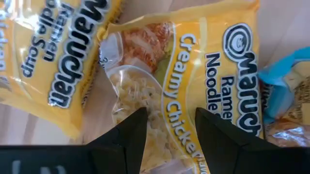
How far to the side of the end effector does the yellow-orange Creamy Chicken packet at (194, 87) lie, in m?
0.014m right

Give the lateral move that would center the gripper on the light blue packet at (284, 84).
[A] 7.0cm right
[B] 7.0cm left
A

